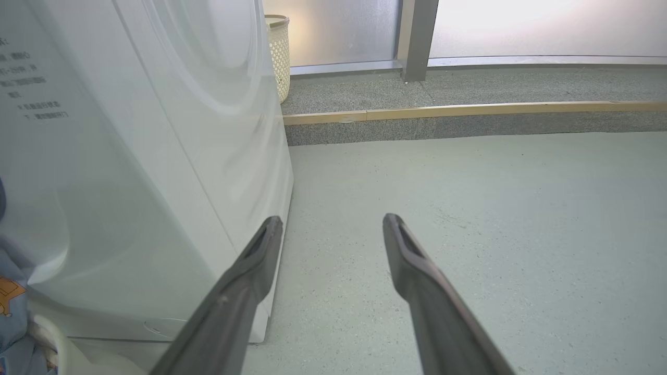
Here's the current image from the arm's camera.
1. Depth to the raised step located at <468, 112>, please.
About 85.3 cm.
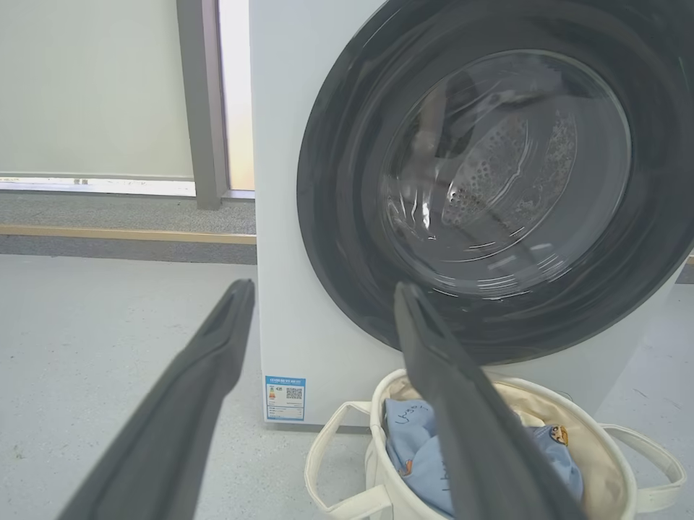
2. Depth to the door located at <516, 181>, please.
About 47.3 cm.
